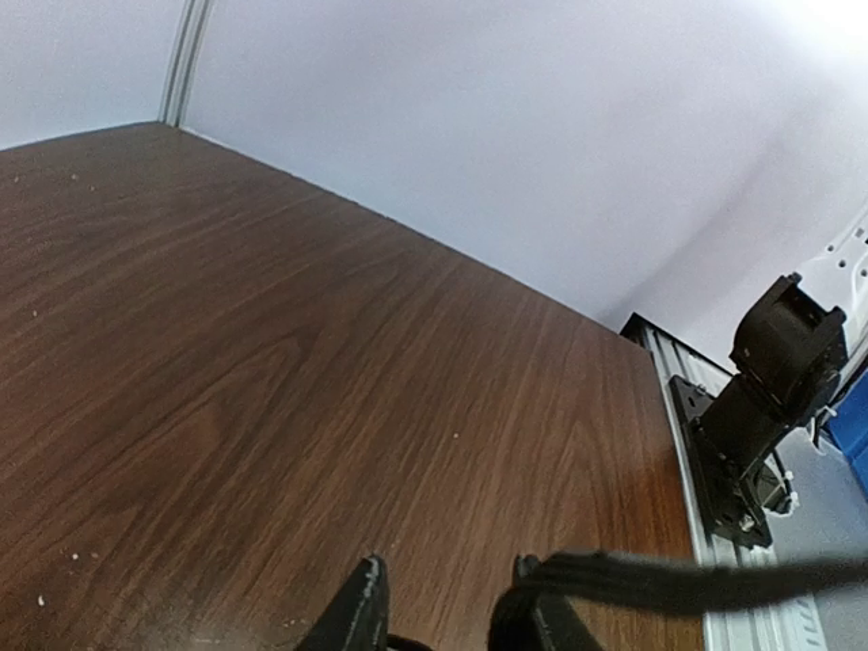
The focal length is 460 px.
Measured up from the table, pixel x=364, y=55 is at 154mm.
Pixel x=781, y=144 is 277mm above the table.
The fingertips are 77mm off the table.
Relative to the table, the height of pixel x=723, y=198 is 184mm.
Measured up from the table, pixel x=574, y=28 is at 269mm.
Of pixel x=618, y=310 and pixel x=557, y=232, pixel x=618, y=310 is lower.
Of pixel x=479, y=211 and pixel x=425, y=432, pixel x=479, y=211 is higher.
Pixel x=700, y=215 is 152mm above the table.
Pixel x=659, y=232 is 110mm above the table.
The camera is 166mm above the table.
